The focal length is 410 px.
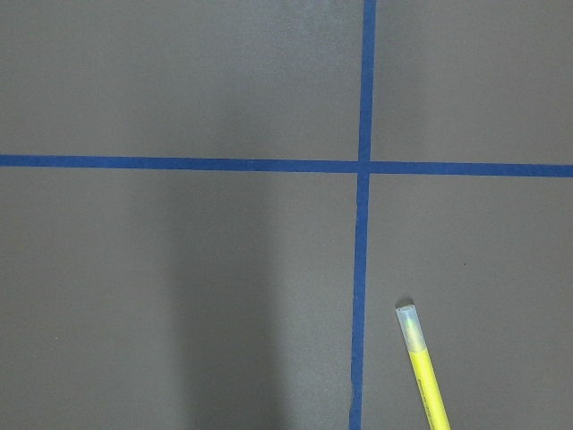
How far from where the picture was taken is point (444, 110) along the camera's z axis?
0.338 meters

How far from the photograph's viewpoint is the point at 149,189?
1.163 ft

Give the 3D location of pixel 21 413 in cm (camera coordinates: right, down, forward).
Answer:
(-23.9, 18.0, 37.0)

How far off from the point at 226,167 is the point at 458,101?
19.9 cm

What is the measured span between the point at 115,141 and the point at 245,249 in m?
0.145

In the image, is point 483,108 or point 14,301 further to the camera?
point 14,301

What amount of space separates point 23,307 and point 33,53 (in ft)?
0.731

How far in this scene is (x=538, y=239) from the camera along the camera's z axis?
1.113 feet

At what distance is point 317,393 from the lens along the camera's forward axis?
35.5 centimetres

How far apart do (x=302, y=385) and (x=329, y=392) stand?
0.024m

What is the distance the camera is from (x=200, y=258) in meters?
0.355

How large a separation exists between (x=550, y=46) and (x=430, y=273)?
0.208 metres

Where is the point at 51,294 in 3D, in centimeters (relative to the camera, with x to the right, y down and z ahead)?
(-20.7, 7.1, 36.3)

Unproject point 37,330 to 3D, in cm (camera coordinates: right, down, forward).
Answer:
(-22.1, 10.4, 36.6)

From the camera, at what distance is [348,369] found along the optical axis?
0.353 meters

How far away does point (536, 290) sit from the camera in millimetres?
341

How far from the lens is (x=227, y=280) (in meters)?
0.355

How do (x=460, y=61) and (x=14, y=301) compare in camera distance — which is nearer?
(x=460, y=61)

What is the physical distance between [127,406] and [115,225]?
16.1 centimetres

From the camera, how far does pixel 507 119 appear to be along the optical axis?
0.336m
